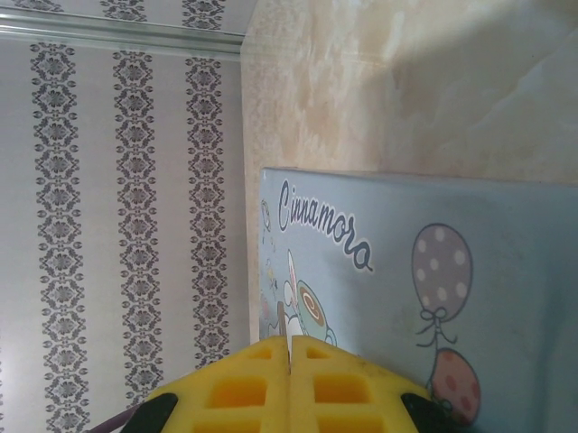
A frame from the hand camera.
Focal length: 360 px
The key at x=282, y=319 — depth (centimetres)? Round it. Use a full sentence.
Seen from the camera, the key at x=282, y=319 lies at a depth of 17 cm.
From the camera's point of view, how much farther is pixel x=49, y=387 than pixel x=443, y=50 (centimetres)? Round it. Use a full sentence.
The depth of pixel x=49, y=387 minus the depth of pixel x=443, y=50 comes out to 48 cm.
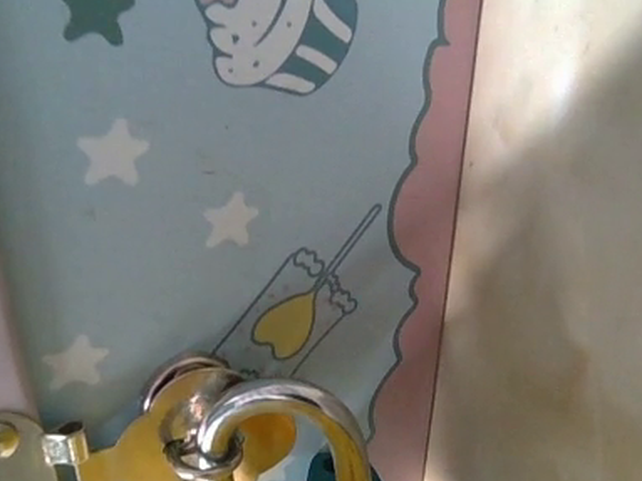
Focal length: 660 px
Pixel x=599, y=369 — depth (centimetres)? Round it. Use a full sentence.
Seen from the camera, pixel x=599, y=369 lies at a depth of 7 cm.
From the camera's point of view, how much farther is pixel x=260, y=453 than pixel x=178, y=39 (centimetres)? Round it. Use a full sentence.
The depth of pixel x=260, y=453 minus the depth of pixel x=178, y=39 comes out to 2 cm.
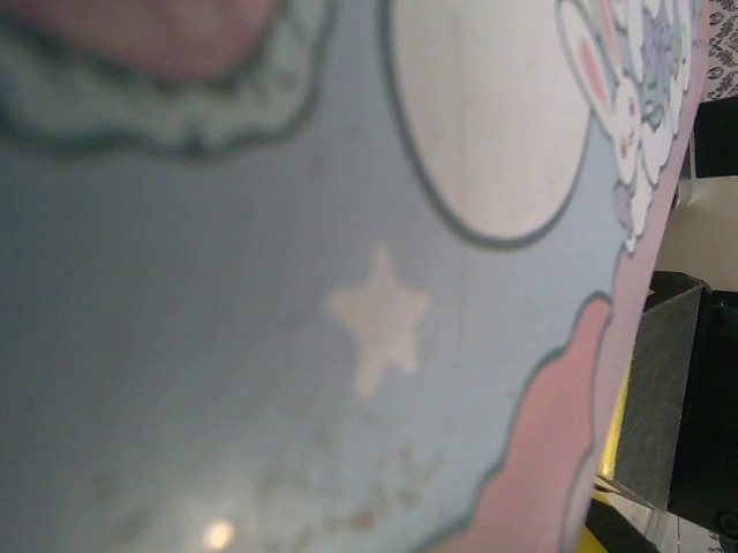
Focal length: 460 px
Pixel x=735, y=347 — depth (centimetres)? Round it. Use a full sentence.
Seen from the camera, pixel x=735, y=347 lies at a depth of 13 cm.
